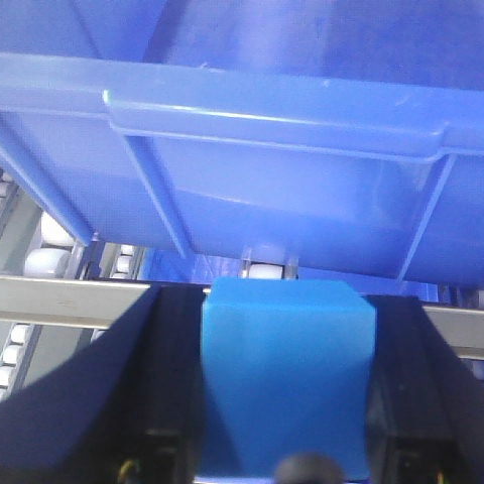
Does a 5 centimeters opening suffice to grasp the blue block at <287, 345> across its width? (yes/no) yes
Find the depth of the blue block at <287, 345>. 9.4 centimeters
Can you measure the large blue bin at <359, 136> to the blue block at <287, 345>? 10.1 centimeters
